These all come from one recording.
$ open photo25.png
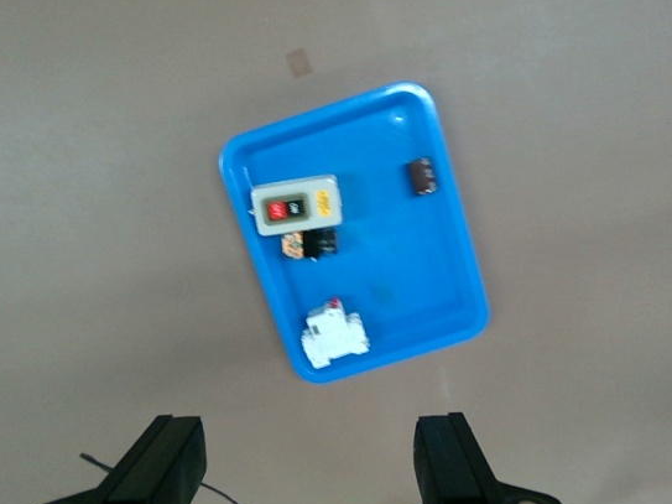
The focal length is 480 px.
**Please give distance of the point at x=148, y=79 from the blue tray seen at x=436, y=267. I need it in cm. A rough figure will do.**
43cm

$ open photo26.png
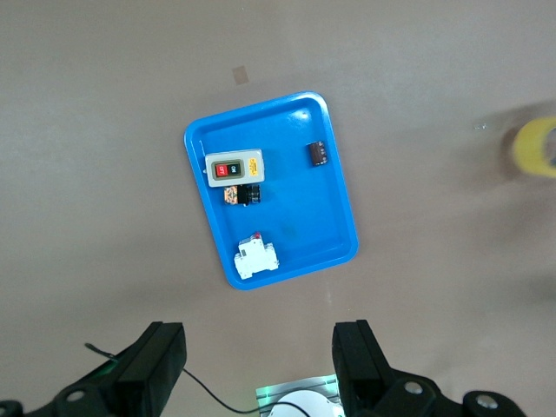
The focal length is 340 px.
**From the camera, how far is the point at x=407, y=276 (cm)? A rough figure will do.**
71cm

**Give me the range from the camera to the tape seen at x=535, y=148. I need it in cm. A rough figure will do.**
62cm

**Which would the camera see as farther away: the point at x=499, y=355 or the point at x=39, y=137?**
the point at x=499, y=355

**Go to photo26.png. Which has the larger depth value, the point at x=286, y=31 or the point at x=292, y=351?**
the point at x=292, y=351

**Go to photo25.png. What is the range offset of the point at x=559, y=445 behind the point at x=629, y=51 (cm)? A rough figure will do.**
11cm

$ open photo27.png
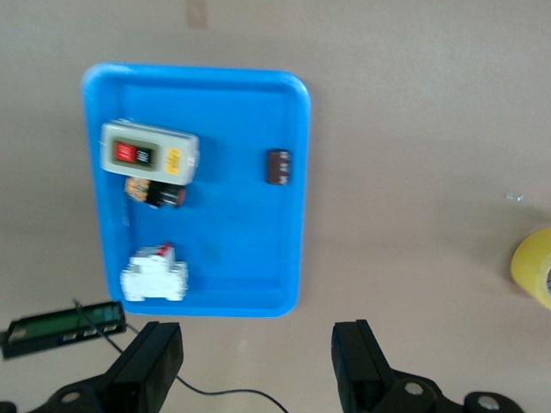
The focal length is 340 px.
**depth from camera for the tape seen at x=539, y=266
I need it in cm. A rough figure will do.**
46cm

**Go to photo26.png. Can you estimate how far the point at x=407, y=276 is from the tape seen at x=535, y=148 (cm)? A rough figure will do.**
34cm

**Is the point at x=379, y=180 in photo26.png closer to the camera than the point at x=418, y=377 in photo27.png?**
no

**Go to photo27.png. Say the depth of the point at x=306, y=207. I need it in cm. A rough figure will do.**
47cm

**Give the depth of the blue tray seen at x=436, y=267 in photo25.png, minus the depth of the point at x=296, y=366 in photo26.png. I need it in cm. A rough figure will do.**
-10cm

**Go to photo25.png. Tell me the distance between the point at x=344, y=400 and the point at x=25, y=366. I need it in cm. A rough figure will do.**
44cm

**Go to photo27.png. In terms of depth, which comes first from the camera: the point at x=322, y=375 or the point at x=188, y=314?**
the point at x=188, y=314

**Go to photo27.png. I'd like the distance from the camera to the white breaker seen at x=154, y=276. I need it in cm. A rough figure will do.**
46cm

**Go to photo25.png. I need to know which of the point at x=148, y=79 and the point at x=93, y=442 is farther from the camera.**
the point at x=93, y=442

